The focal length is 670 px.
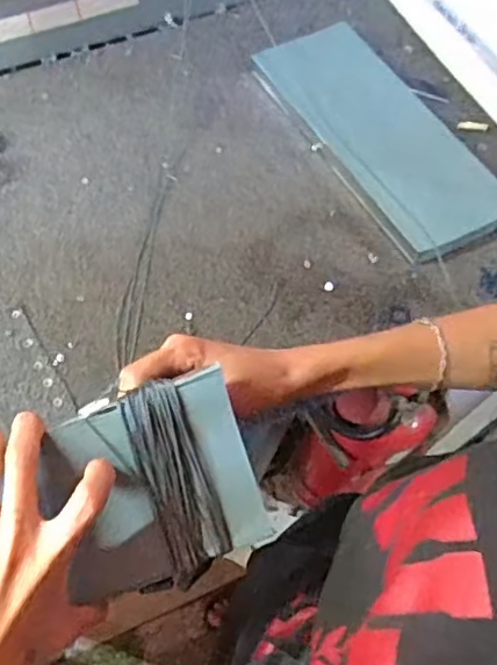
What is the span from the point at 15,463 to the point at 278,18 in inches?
21.99

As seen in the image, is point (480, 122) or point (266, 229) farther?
point (480, 122)

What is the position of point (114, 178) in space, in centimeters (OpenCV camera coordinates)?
(-12.0, -13.7, 58.5)

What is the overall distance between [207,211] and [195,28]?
228 millimetres

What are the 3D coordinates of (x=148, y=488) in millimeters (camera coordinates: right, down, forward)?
(-55, 85, 365)

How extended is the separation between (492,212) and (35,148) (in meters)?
0.400

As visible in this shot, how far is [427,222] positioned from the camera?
567mm

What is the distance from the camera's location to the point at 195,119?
624 millimetres

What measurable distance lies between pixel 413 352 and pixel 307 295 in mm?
125

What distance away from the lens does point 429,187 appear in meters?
0.584

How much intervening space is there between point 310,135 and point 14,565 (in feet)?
1.468

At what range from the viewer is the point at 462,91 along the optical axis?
658mm

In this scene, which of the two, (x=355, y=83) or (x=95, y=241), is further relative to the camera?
(x=355, y=83)

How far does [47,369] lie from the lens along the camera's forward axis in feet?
1.627

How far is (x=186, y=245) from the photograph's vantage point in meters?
0.562

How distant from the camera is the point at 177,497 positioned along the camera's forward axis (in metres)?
0.369

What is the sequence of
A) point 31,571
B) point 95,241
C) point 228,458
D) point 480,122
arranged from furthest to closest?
point 480,122
point 95,241
point 228,458
point 31,571

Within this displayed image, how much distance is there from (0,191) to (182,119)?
0.594 feet

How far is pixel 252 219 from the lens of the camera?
1.892ft

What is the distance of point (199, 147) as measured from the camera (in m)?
0.610

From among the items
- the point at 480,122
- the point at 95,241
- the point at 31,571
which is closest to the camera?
the point at 31,571

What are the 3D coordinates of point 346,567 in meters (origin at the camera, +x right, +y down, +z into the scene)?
(0.051, 0.125, 0.370)

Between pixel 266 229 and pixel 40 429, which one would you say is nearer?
pixel 40 429
